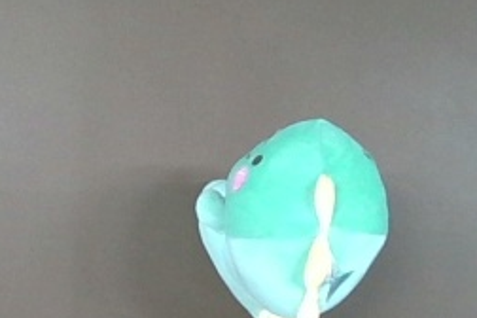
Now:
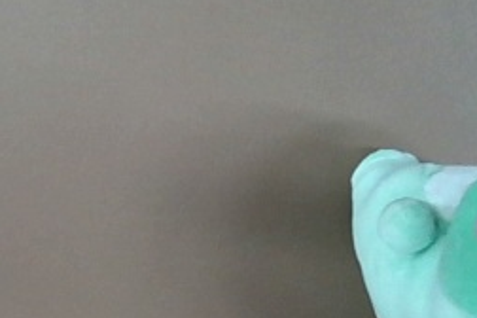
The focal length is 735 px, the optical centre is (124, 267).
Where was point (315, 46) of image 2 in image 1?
[157, 123]
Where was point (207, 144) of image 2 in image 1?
[99, 196]
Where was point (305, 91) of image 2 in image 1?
[157, 152]
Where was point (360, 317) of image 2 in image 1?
[227, 301]
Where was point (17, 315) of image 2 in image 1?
out of view
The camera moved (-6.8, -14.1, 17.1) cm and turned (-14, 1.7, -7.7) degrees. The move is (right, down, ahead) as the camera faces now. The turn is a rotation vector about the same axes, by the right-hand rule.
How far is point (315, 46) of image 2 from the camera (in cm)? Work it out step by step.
Same point in image 1: (157, 123)
Lens distortion: small
Corrected for the turn = (157, 123) rotated by (14, -1.7, 7.7) degrees = (170, -71)
Disparity in x = 170 − 315 = -145 px
Pixels from centre = 170 − 124 = 46 px
Depth = (focal length × move right − pixels from centre × move ahead) / disparity = (735 × (-6.8) − 46 × 17.1) / (-145) = (-4998 − 786.6) / (-145) = -5784.6 / (-145) = 39.9 cm
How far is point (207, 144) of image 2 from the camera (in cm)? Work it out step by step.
Same point in image 1: (99, 196)
Lens distortion: small
Corrected for the turn = (99, 196) rotated by (14, -1.7, 7.7) degrees = (98, 2)
Disparity in y = 2 − 144 = -142 px
Pixels from centre = 2 − 267 = -265 px
Depth = (focal length × move down − pixels from centre × move ahead) / disparity = (735 × (-14.1) − (-265) × 17.1) / (-142) = (-10363.5 − (-4531.5)) / (-142) = -5832 / (-142) = 41.1 cm
